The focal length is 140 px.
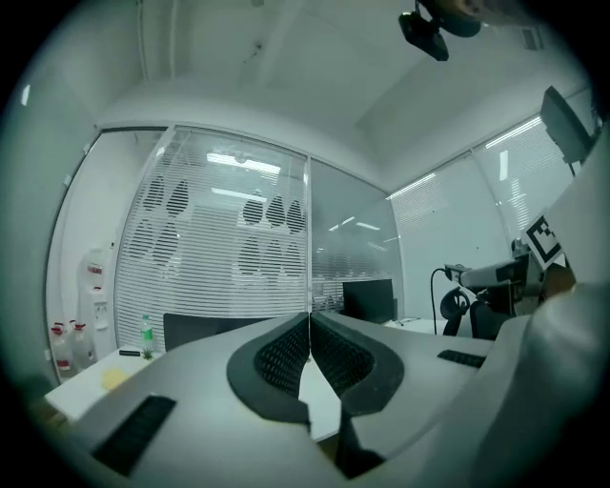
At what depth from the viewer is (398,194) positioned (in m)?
1.665

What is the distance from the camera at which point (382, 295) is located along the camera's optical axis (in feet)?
3.473

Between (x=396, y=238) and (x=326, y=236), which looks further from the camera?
(x=396, y=238)

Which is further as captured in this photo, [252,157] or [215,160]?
[252,157]

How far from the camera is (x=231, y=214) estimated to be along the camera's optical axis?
0.862 meters

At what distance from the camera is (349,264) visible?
118.3 cm

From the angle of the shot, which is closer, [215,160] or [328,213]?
[215,160]

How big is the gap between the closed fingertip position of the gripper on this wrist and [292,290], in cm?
86.2

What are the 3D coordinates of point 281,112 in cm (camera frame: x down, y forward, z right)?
(-142.1, 122.9, -26.3)

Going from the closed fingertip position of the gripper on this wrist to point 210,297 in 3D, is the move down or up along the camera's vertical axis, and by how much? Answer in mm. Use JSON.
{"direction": "down", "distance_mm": 251}

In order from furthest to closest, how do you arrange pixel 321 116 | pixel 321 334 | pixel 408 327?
pixel 321 116 → pixel 408 327 → pixel 321 334

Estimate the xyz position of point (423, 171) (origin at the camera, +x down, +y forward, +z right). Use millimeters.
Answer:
(-882, 1343, 1424)

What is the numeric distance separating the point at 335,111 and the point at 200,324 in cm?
278.1

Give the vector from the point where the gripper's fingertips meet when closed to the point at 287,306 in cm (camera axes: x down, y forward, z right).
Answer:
(35.1, 76.7, -12.8)

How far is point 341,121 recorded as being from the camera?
173.9cm

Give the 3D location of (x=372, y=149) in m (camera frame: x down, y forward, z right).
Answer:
(-1.506, 1.926, 1.052)

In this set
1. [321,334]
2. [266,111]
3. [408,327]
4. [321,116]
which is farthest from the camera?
[321,116]

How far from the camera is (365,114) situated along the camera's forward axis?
5.909 feet

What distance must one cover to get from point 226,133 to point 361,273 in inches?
65.40

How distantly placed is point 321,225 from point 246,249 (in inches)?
23.66

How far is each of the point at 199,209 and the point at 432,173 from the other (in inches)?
89.90

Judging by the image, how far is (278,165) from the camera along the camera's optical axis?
1.101 metres

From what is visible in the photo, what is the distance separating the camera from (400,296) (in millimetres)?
1422

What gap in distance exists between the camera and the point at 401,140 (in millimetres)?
1592

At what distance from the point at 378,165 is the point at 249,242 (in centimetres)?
210.6

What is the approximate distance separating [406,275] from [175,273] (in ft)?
6.864

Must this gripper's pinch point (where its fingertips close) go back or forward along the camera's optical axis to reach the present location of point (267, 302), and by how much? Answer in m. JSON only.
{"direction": "forward", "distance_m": 0.723}
